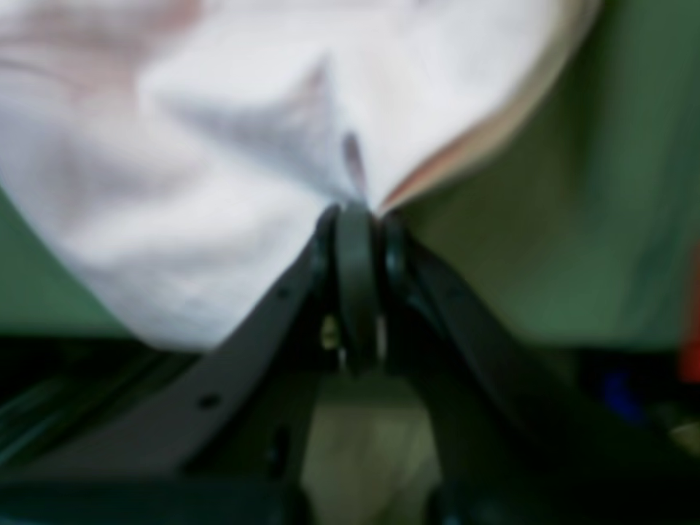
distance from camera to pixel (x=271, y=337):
0.072 meters.
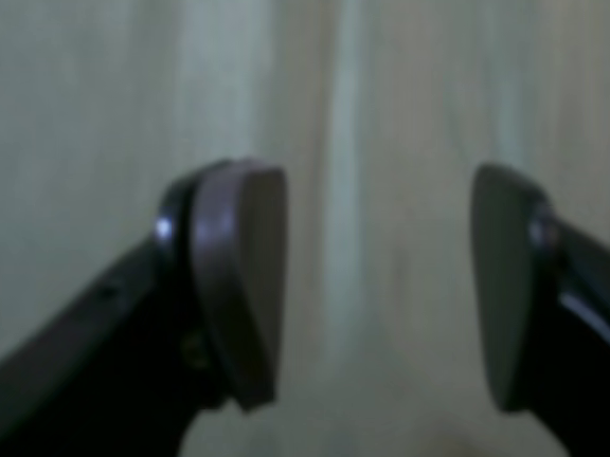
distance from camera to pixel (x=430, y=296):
0.212 meters.
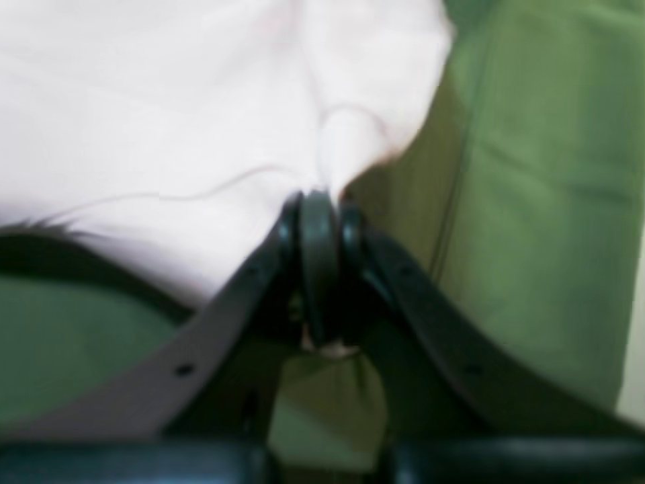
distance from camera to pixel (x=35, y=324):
0.219 meters.
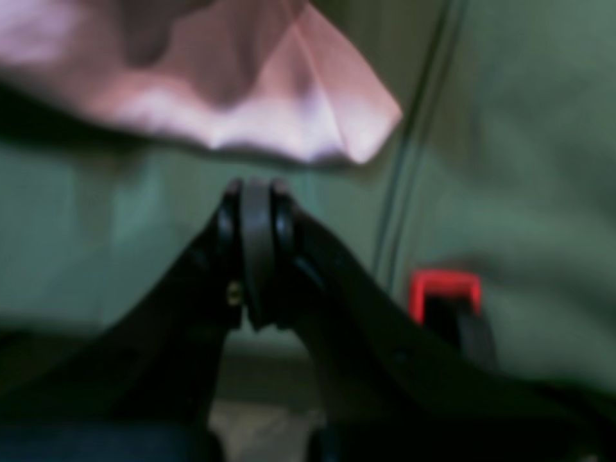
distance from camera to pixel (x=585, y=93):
0.163 meters.
